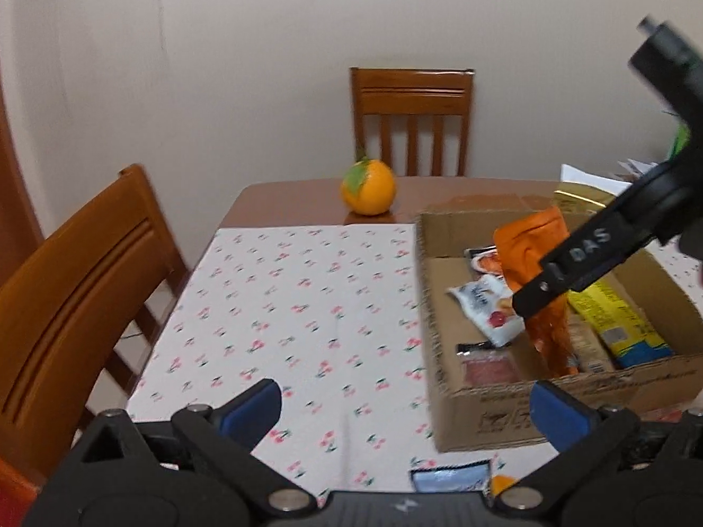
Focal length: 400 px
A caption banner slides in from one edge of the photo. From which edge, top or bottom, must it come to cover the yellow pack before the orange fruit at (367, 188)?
bottom
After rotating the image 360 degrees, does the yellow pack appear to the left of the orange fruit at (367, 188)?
no
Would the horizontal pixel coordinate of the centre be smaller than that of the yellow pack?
yes
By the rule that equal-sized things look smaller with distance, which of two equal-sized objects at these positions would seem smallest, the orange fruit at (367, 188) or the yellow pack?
the orange fruit
